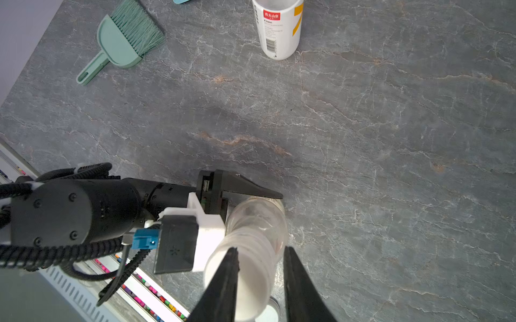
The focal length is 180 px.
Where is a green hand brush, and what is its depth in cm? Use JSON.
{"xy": [129, 34], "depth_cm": 35.5}
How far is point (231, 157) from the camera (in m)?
0.315
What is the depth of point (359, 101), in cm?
29.6
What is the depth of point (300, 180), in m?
0.297
